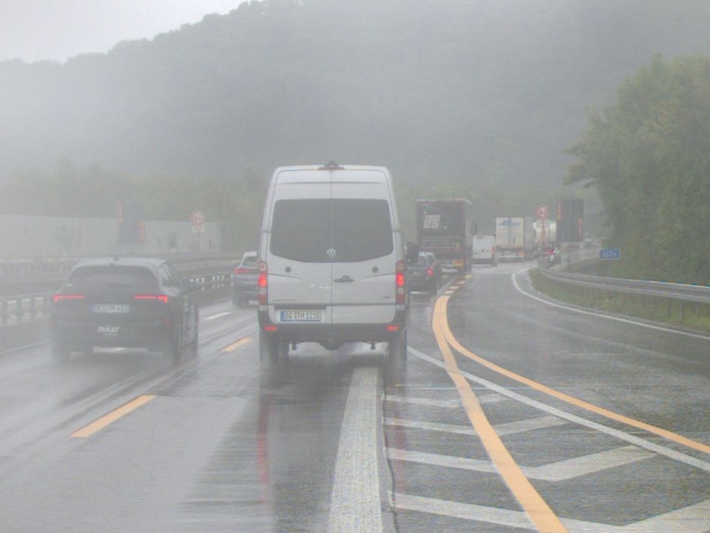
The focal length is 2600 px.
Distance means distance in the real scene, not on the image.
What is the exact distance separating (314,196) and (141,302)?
2.92 meters

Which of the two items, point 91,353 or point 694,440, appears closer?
point 694,440

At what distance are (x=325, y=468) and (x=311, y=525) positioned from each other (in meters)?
0.76

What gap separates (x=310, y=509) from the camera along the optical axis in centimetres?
3324

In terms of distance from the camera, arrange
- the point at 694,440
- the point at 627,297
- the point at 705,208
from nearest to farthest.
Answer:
1. the point at 694,440
2. the point at 627,297
3. the point at 705,208

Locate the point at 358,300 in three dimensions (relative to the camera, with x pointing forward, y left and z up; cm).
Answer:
(3327, -4, -44)

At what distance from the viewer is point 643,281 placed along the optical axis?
67493mm

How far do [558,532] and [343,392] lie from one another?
62.9 feet

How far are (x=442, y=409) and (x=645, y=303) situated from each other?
3115cm

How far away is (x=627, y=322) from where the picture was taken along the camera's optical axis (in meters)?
67.4

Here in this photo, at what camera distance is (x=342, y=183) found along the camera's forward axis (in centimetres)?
3337

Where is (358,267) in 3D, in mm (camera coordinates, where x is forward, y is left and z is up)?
(33286, -35, -12)

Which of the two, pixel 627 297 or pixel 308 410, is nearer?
pixel 308 410

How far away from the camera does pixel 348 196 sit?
110ft

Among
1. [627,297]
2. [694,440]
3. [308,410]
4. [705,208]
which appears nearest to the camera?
[694,440]

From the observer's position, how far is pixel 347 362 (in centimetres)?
3350

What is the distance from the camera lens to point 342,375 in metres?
33.5

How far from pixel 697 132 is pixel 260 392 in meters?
44.1

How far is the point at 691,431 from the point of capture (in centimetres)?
2192

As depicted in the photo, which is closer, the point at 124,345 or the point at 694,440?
the point at 694,440

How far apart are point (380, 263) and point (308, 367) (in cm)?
163

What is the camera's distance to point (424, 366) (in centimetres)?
3310

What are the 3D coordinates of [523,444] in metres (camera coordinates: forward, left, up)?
(20.52, -1.33, -1.40)
